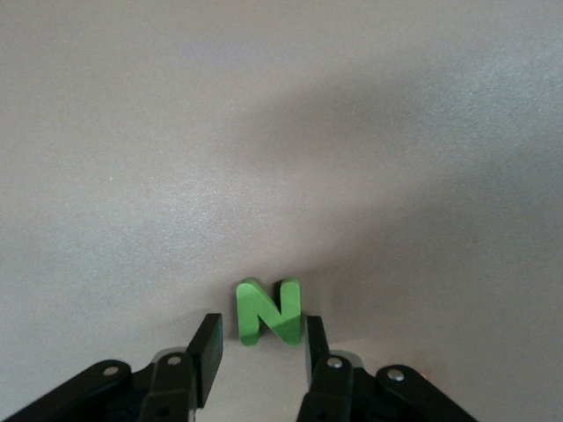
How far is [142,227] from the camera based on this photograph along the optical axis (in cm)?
16.5

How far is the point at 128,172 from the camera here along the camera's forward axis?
0.161 meters

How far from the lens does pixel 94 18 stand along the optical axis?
153 millimetres

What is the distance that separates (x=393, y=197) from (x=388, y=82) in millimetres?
51

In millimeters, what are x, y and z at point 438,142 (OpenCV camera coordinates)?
(69, -32, 152)

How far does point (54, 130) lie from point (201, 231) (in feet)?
0.279

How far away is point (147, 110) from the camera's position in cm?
15.7

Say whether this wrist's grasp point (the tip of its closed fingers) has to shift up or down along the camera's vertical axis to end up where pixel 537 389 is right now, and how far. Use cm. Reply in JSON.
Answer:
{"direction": "down", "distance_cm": 2.3}

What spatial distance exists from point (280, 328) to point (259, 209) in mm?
57

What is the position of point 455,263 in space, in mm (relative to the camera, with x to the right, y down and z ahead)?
(80, 23, 158)

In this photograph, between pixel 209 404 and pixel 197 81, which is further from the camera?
pixel 209 404

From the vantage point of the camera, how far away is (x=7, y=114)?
0.161 metres

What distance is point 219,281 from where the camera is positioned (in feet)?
0.544

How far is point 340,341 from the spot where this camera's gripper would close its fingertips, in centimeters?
3.8

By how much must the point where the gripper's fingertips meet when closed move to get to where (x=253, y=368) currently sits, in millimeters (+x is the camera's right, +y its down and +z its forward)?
(-5, 15, 7)

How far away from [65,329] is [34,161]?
8.6 cm

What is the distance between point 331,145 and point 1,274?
0.581ft

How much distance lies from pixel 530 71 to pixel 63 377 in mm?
268

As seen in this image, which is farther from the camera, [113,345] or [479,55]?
[113,345]

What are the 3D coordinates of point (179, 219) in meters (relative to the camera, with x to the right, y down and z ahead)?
(-0.050, 0.002, 0.163)

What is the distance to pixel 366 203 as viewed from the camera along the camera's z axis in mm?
157

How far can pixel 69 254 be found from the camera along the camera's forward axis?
168 millimetres

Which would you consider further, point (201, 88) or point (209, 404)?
point (209, 404)

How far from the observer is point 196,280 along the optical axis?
0.166 meters

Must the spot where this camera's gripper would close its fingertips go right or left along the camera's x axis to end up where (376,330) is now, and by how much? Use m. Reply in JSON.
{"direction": "right", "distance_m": 0.055}
